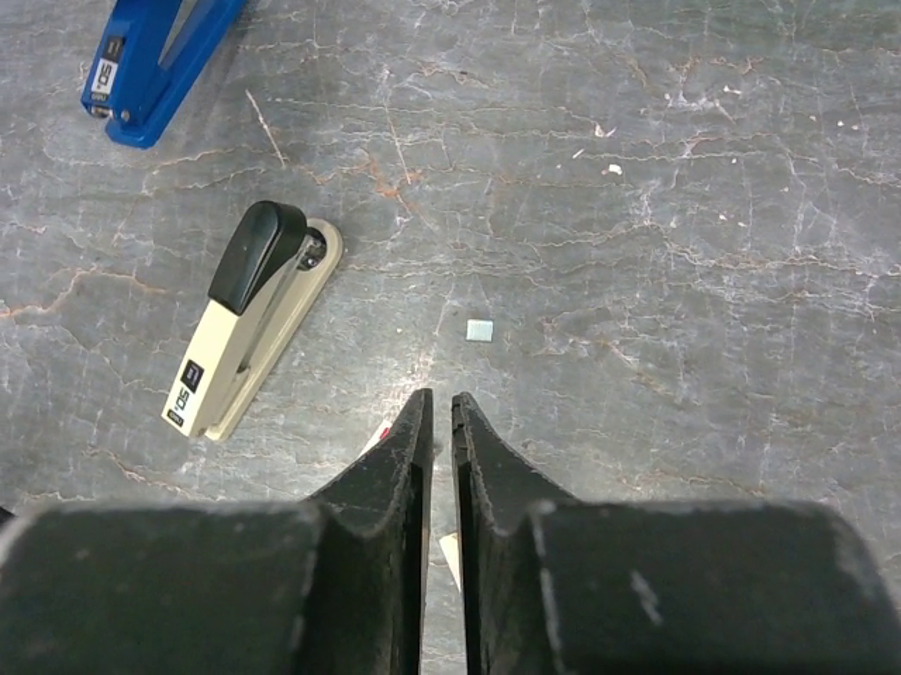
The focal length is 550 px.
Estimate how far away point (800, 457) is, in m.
0.275
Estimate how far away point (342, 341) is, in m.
0.339
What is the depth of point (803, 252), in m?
0.287
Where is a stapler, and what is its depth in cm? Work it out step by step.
Position in the image: (279, 259)
Opposite edges: (183, 434), (303, 216)
Span in the image = sqrt((303 - 183)^2 + (434 - 216)^2) = 249 px
Real span ≈ 14.4 cm
Depth = focal length * real span / span in the image = 550 * 14.4 / 249 = 31.8 cm
